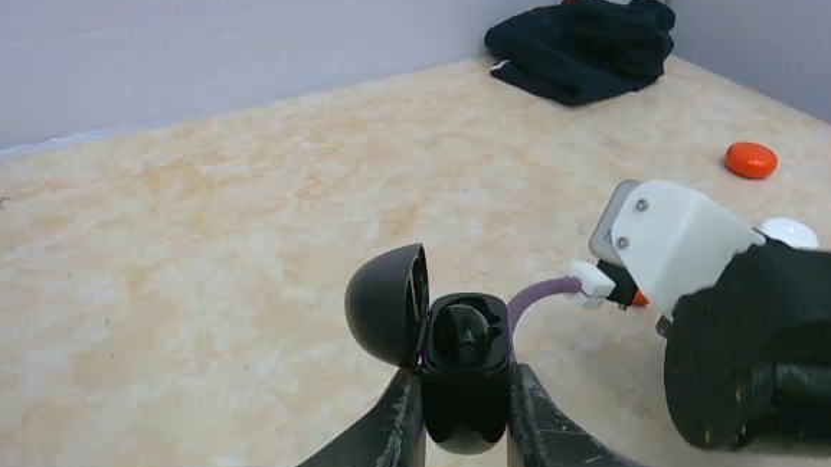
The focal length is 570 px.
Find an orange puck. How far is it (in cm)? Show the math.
Position in the image: (752, 160)
Edges: (725, 159), (776, 159)
Size in the image = 776 - 725 = 51 px
True size ≈ 4.8 cm
Distance from the camera = focal length × true size / size in the image = 570 × 4.8 / 51 = 53.6 cm
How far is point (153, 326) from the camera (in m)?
0.363
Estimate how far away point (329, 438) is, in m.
0.314
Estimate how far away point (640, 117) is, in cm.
63.9
